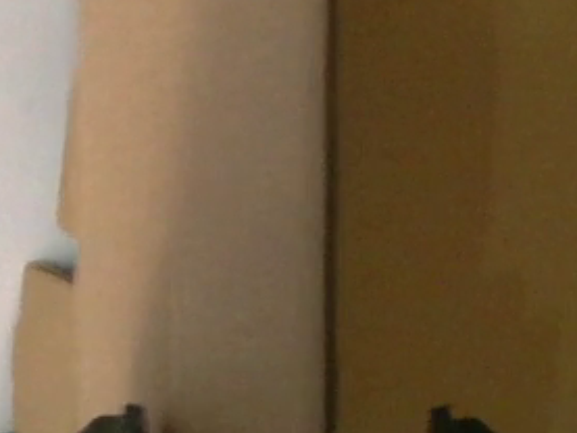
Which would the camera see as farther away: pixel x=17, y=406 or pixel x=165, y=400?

pixel x=17, y=406

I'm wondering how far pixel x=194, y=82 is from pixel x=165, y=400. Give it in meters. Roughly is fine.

0.04 m

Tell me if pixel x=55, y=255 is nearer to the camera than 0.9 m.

yes

